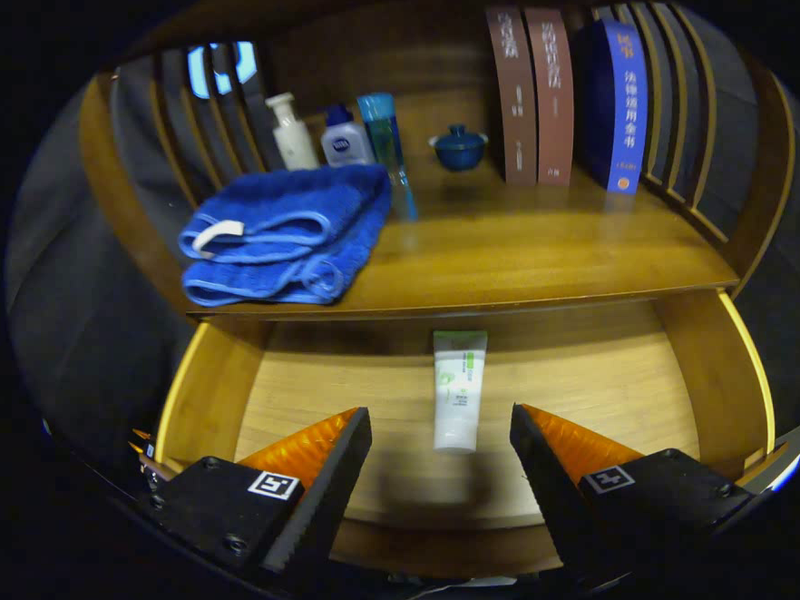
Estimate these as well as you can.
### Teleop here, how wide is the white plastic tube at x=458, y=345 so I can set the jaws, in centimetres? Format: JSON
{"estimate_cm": 4.1}

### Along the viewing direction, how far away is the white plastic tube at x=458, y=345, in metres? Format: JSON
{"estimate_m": 0.289}

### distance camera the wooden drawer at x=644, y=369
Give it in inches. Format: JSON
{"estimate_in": 9.7}

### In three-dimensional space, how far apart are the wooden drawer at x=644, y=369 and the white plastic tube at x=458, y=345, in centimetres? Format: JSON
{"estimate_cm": 20.3}

